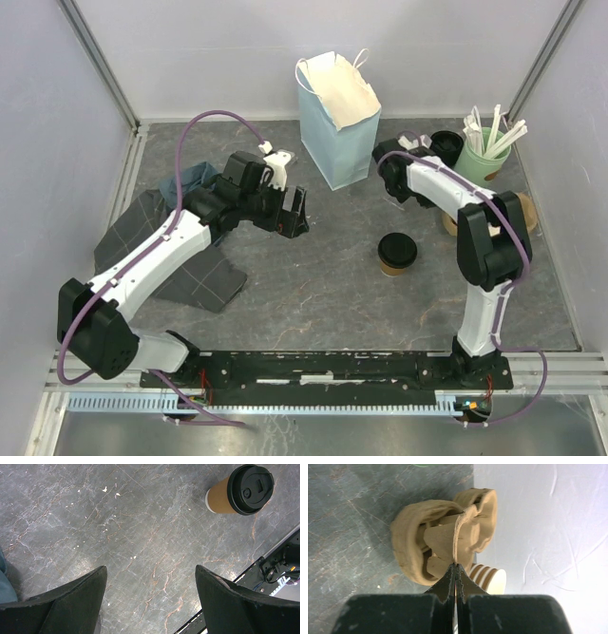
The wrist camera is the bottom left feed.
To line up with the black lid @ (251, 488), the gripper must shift right.
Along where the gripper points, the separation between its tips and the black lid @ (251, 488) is 16.5 cm.
